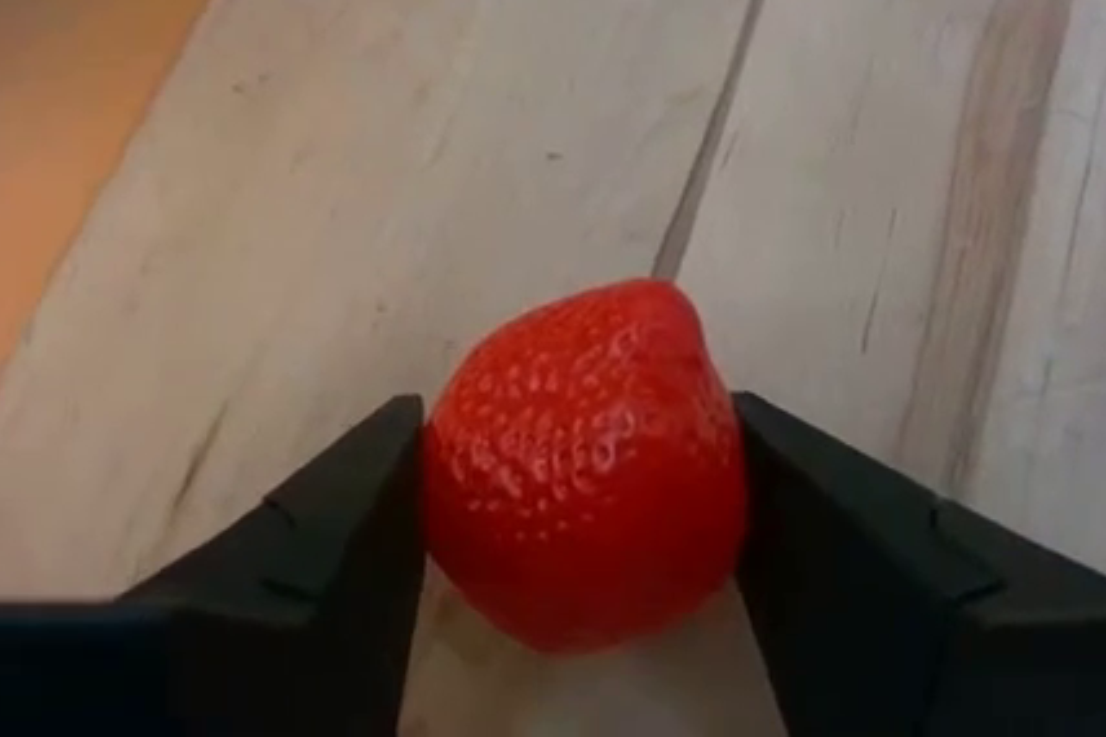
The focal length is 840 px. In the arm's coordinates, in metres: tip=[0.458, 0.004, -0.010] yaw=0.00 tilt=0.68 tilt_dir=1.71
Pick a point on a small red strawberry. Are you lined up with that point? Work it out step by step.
Small red strawberry: pixel (585, 492)
Where the gripper would land, going straight down: (580, 425)
Error right in the picture ≈ 0.001 m
Error up in the picture ≈ -0.011 m
Picture right, in the arm's axes = (cos(yaw), sin(yaw)) = (cos(0.00), sin(0.00)) = (1.000, 0.000)
Picture up, in the arm's axes = (-sin(yaw), cos(yaw)) = (0.000, 1.000)
Move = error right * picture right + error up * picture up = 0.001 * (1.000, 0.000) + (-0.011) * (0.000, 1.000) = (0.001, -0.011) m
New position = tip + move = (0.458, 0.004) + (0.001, -0.011) = (0.459, -0.007) m
Distance to move = sqrt(0.001^2 + (-0.011)^2) = 0.011 m
Lined up (within 0.02 m)? 0.011 < 0.02, so yes
